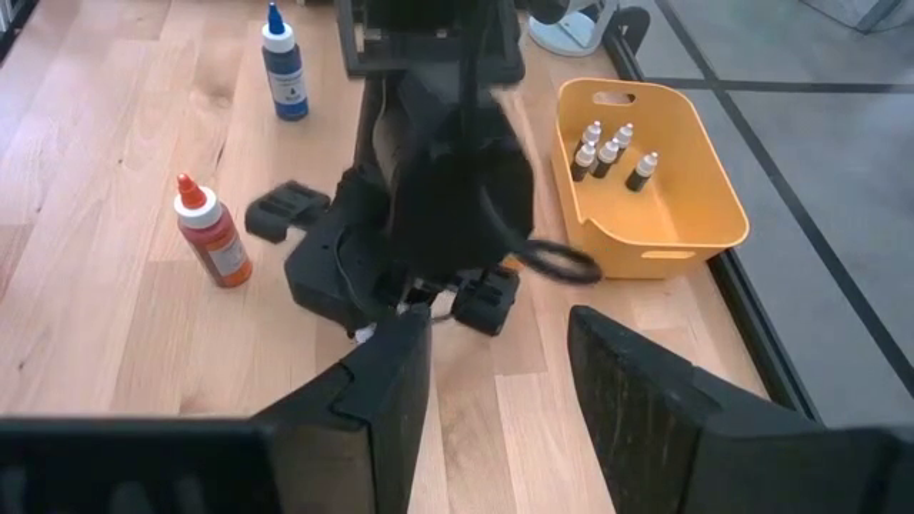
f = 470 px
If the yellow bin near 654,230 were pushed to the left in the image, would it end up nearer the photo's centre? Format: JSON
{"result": "yes"}
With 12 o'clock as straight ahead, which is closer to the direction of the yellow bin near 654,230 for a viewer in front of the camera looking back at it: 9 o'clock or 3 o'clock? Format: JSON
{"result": "9 o'clock"}
